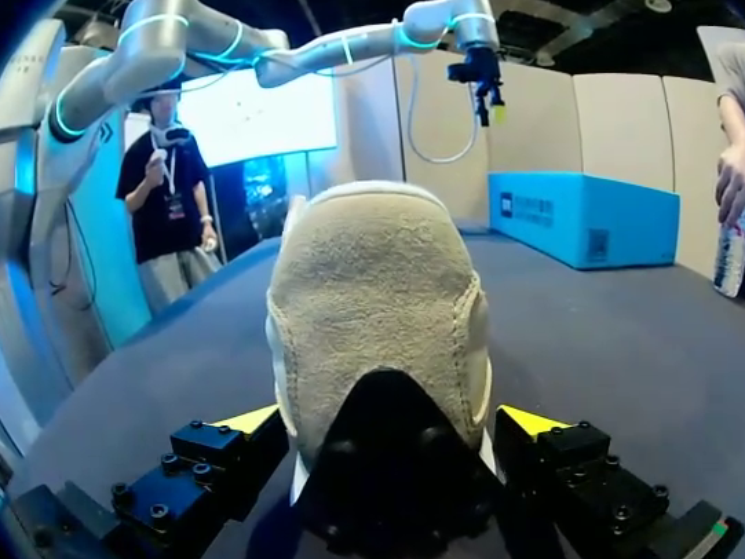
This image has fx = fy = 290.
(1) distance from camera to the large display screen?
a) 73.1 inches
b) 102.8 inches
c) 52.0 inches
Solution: c) 52.0 inches
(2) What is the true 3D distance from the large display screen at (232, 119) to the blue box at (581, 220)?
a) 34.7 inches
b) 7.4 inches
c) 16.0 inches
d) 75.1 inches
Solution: d) 75.1 inches
